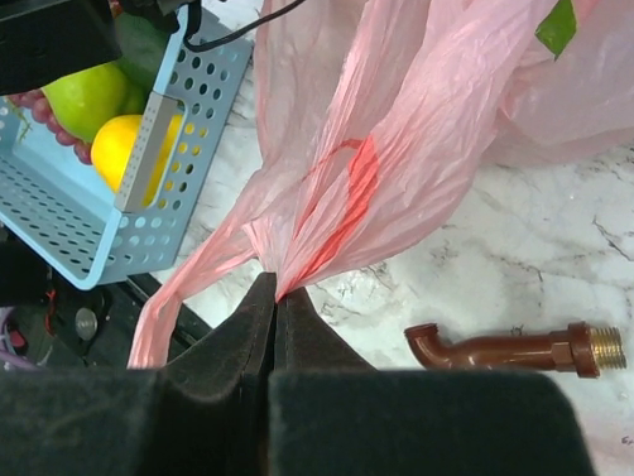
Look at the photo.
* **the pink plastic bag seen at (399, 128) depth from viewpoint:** 0.135 m
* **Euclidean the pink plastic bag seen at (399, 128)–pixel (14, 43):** 0.124 m
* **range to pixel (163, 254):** 0.387 m
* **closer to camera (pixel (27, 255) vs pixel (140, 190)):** pixel (140, 190)
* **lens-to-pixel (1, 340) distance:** 0.519 m
